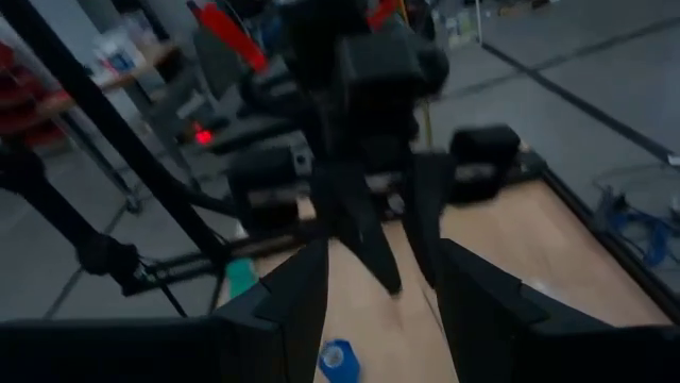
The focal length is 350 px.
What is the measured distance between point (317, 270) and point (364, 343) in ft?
1.707

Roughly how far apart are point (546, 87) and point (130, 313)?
298.1 cm

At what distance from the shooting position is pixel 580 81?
7.480 ft

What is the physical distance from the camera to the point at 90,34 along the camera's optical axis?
349.3 centimetres

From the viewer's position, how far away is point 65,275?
2.409 metres

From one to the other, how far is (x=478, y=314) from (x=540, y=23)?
3.880 metres

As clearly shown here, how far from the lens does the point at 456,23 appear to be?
3.424 meters

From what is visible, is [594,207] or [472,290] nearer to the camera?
[472,290]

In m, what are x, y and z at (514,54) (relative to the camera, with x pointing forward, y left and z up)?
(2.835, -1.432, 1.147)

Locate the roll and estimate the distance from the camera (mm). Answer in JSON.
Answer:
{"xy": [338, 363], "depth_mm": 490}

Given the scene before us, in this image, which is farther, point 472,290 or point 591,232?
point 591,232

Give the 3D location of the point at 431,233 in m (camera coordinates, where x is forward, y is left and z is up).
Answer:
(0.188, -0.049, -0.022)

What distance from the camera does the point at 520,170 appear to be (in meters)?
0.717

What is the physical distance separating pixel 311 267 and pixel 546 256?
603mm

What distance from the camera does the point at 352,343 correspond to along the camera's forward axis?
1.851 feet

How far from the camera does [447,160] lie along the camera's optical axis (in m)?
0.209

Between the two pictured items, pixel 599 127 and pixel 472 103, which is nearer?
pixel 599 127

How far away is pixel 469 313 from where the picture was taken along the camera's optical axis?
78mm
